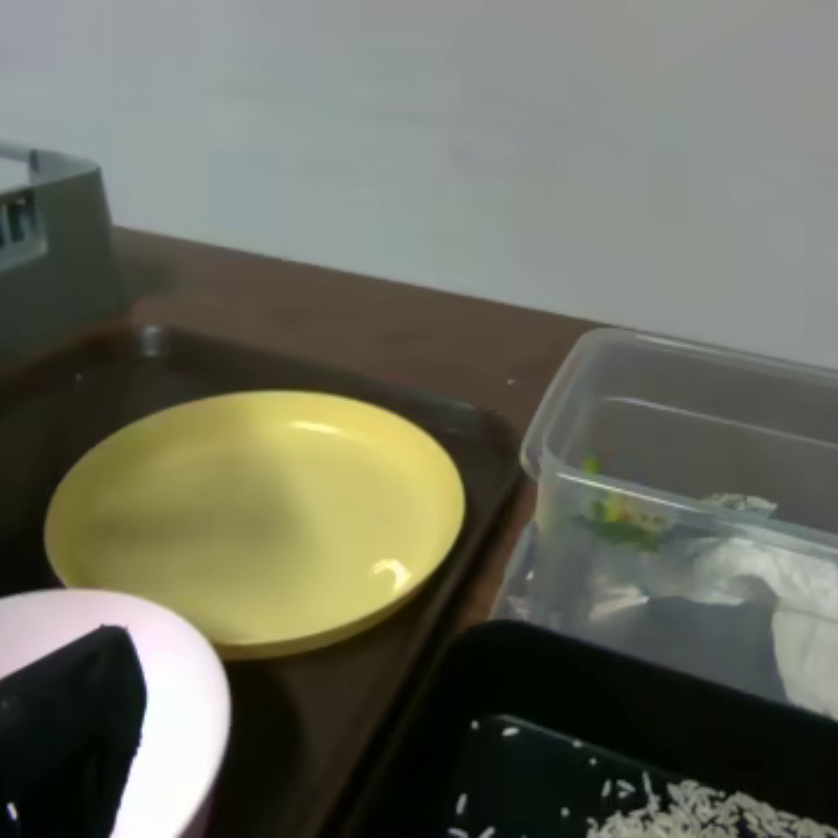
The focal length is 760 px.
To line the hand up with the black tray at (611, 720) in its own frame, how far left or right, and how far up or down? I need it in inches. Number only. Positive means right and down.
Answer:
[+1.6, +5.5]
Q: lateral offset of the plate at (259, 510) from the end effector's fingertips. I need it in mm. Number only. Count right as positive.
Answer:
-118
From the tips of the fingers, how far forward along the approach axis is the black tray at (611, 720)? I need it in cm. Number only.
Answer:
12.9
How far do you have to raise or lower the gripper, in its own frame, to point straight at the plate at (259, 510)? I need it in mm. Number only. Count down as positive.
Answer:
+124
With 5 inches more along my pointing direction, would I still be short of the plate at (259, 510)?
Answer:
Yep
